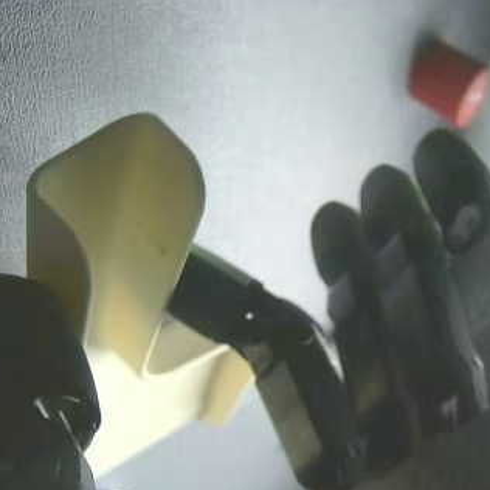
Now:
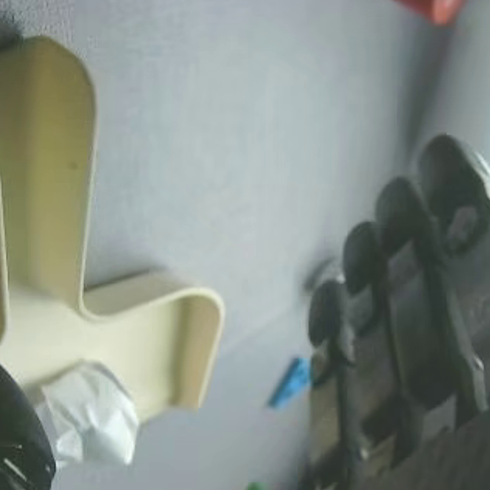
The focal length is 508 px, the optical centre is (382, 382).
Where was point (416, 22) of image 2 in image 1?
[436, 118]
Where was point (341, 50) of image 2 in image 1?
[374, 146]
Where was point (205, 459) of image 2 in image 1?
out of view
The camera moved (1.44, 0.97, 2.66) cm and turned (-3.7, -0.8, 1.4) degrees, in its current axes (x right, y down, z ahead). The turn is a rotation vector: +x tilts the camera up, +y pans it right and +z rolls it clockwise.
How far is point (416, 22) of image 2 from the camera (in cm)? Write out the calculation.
Same point in image 1: (436, 118)
Lens distortion: small
With the camera's turn undone = (436, 118) rotated by (3.7, 0.8, -1.4) degrees = (438, 73)
Shift in y = 73 − 22 = 51 px
Pixels from centre = 73 − 382 = -309 px
Depth = (focal length × move down − pixels from centre × move ahead) / shift = (508 × 0.97 − (-309) × 2.66) / 51 = (492.76 − (-821.94)) / 51 = 1314.7 / 51 = 25.8 cm
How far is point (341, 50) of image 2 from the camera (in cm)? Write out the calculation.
Same point in image 1: (374, 146)
Lens distortion: small
With the camera's turn undone = (374, 146) rotated by (3.7, 0.8, -1.4) degrees = (375, 105)
Shift in y = 105 − 50 = 55 px
Pixels from centre = 105 − 382 = -277 px
Depth = (focal length × move down − pixels from centre × move ahead) / shift = (508 × 0.97 − (-277) × 2.66) / 55 = (492.76 − (-736.82)) / 55 = 1229.58 / 55 = 22.4 cm
